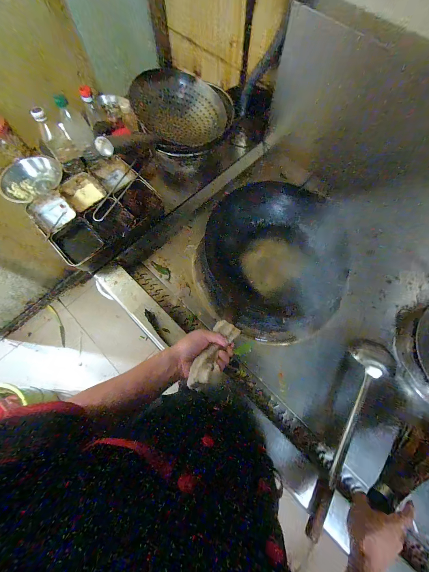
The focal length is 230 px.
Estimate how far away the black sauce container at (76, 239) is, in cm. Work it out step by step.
Edges: (59, 254), (93, 227)
Actual size ≈ 12.2 cm
Size in pixels = sqrt((93 - 59)^2 + (254 - 227)^2) = 43 px
Depth = focal length * actual size / size in pixels = 230 * 12.2 / 43 = 65.3 cm
